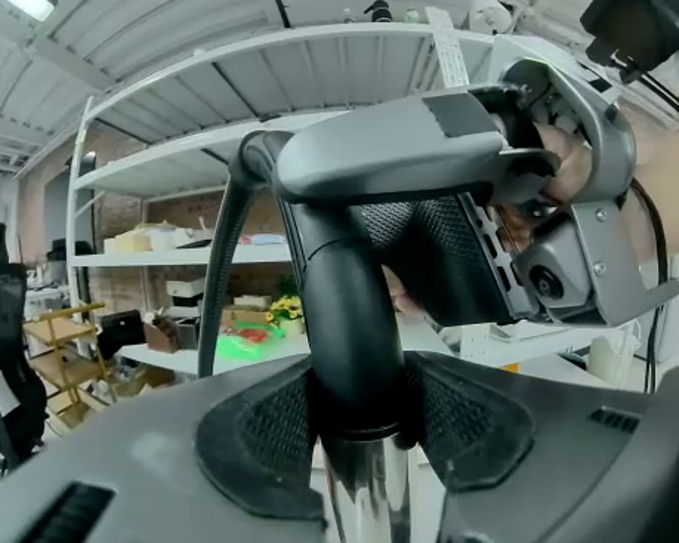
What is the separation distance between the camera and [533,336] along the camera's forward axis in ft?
2.194

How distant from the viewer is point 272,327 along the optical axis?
3.263 feet

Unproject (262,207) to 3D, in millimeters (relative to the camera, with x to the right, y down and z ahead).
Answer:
(-486, -389, 1333)

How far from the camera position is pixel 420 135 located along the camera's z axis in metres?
0.055

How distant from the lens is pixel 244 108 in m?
1.088

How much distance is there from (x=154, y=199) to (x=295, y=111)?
46.33 inches

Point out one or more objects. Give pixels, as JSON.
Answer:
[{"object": "chrome wand", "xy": [370, 520]}, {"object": "black curved handle tube", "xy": [351, 309]}]

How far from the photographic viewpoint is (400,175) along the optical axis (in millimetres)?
61

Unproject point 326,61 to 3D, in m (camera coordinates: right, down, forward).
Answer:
(-0.080, -0.932, 0.750)

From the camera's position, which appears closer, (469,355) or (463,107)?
(463,107)

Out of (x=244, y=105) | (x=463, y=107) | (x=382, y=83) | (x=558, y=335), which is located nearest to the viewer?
(x=463, y=107)

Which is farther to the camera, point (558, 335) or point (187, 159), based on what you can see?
point (187, 159)

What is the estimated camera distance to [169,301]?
4.847ft

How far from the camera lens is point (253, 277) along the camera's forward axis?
136.0 cm

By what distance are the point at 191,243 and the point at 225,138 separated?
1.393ft

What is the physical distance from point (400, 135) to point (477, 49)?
3.856 feet

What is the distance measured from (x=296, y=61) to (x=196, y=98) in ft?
2.023

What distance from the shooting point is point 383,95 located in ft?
3.338
